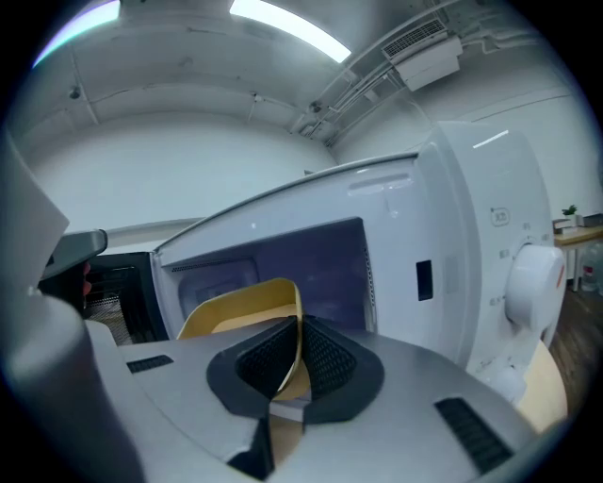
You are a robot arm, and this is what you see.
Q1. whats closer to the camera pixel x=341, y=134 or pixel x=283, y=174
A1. pixel x=283, y=174

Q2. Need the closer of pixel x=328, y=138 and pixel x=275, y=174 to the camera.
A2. pixel x=275, y=174

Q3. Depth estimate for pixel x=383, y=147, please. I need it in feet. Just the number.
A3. 6.5

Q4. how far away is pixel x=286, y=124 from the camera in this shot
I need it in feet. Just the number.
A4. 7.0

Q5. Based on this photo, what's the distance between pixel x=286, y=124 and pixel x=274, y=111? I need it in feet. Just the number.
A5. 1.2

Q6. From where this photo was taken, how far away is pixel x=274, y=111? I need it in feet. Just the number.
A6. 5.9

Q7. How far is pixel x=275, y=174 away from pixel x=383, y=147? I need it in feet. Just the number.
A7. 6.2

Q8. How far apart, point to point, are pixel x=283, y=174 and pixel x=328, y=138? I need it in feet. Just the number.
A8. 5.2

